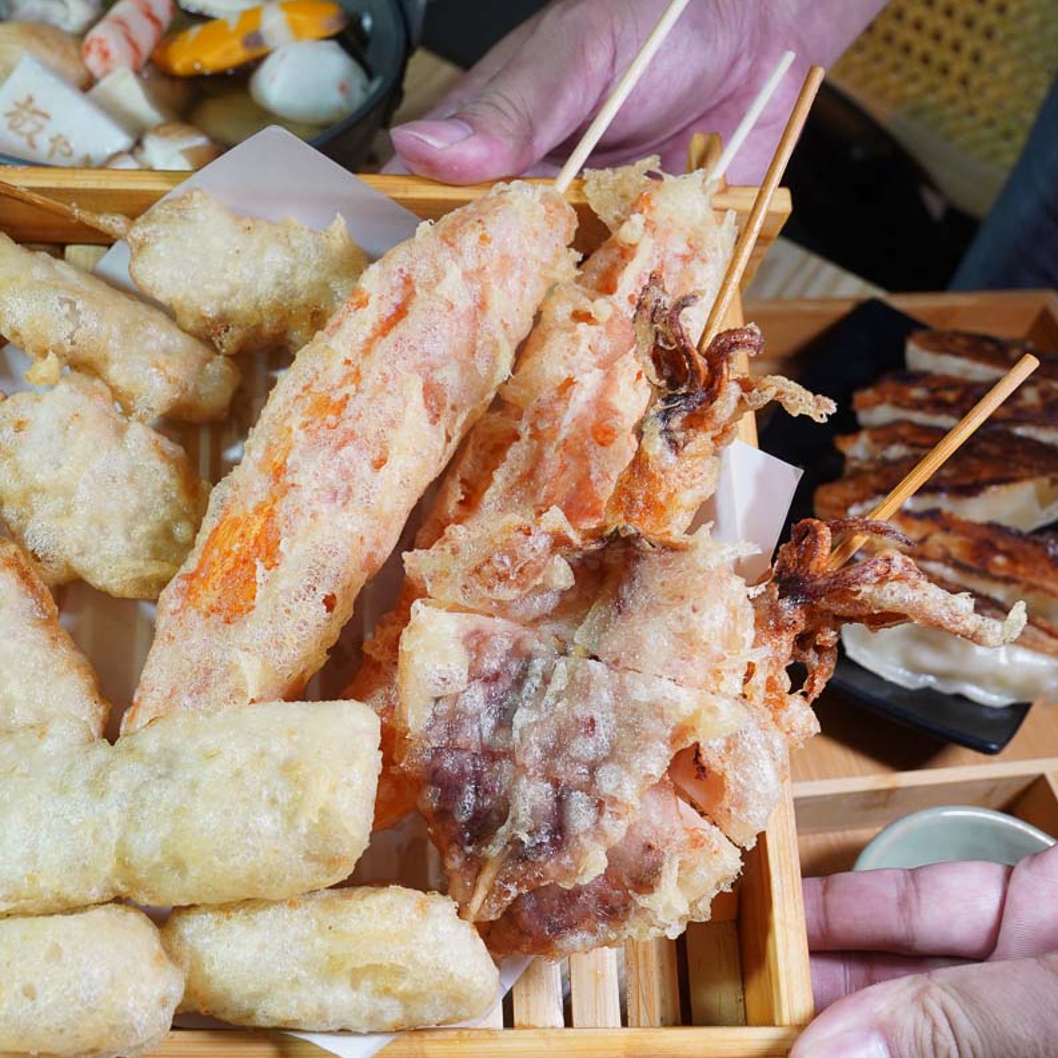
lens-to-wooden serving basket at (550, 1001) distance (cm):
34.3
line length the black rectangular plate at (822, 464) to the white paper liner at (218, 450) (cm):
22.1
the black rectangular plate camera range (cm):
52.5
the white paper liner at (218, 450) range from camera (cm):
42.1
